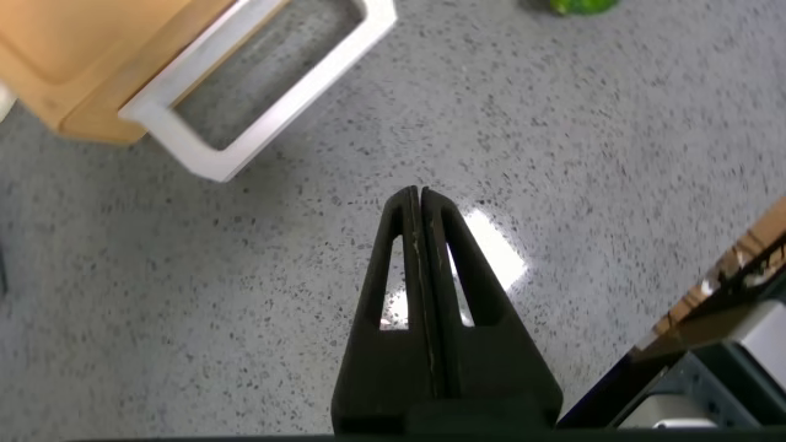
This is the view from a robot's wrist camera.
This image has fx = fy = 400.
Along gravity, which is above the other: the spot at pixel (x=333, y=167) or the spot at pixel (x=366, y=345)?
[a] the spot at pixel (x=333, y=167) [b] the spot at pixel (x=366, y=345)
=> b
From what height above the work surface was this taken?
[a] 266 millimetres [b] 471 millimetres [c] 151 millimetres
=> a
